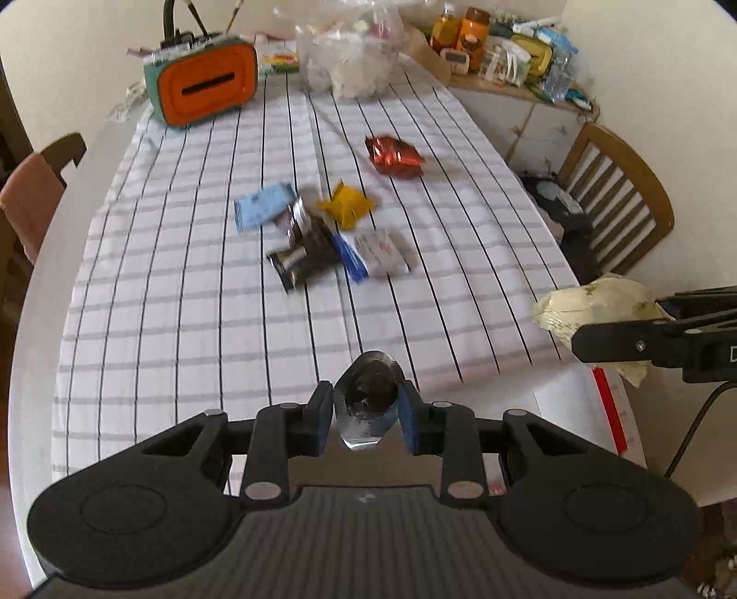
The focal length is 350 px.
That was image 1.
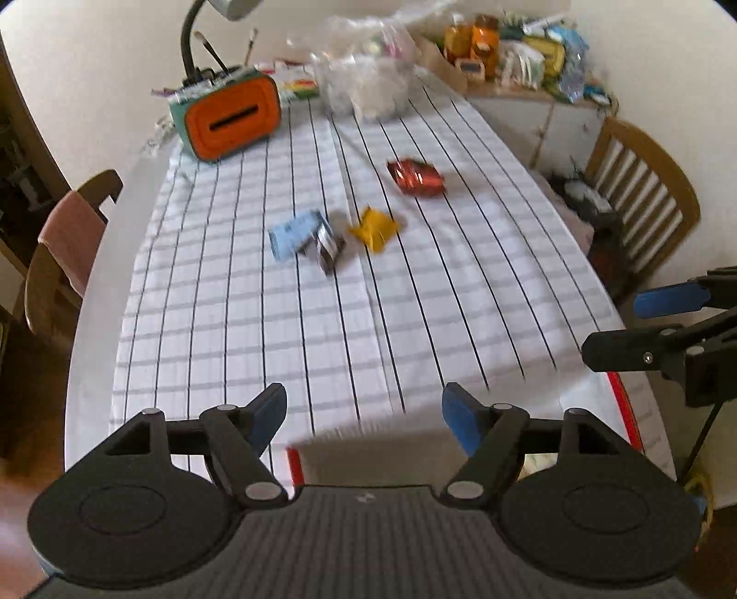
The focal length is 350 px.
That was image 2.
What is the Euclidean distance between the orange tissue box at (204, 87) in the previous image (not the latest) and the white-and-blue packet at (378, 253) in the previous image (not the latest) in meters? 0.437 m
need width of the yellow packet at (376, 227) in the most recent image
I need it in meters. 0.053 m
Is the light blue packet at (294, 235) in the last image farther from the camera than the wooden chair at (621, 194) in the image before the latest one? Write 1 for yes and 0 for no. 0
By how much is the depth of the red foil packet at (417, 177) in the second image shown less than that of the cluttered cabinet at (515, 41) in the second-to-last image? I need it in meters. 0.277 m
